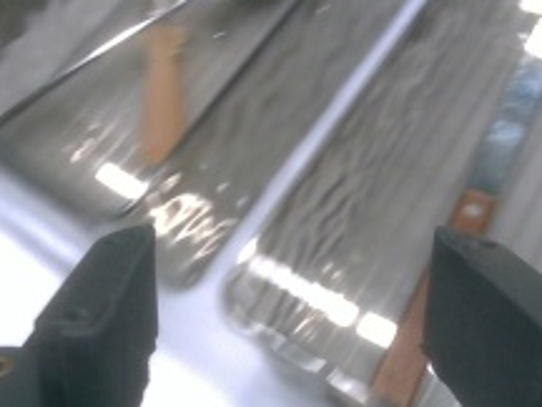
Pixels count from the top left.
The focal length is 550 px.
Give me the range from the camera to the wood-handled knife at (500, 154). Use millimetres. 245 mm, roughly.
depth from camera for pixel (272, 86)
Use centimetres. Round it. Approximately 28 cm.
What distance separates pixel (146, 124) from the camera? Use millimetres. I'd say 279 mm.
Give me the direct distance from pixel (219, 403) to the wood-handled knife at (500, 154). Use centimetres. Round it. I get 16 cm.
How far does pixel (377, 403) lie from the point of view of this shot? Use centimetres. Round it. Pixel (377, 403) sits about 20 cm away.
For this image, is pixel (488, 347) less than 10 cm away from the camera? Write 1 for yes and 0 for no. 1
